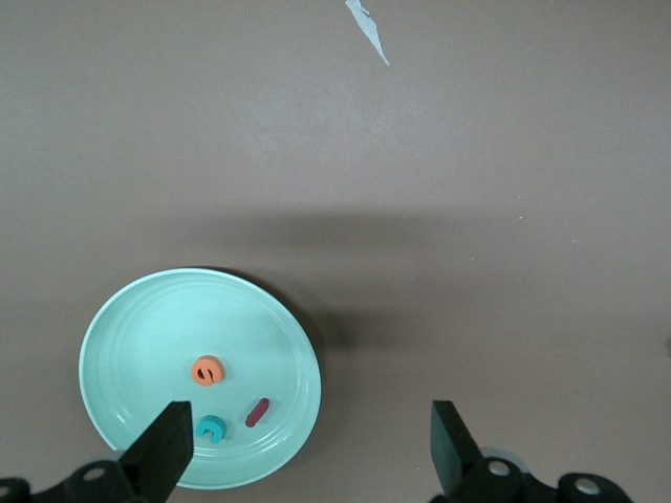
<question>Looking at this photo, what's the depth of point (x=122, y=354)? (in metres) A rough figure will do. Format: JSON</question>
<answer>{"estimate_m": 0.34}</answer>
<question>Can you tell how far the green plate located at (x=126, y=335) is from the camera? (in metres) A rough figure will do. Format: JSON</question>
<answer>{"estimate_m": 0.34}</answer>
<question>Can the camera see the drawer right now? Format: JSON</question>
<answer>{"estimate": false}</answer>
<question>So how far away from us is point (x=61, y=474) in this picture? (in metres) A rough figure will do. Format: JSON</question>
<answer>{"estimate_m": 0.38}</answer>
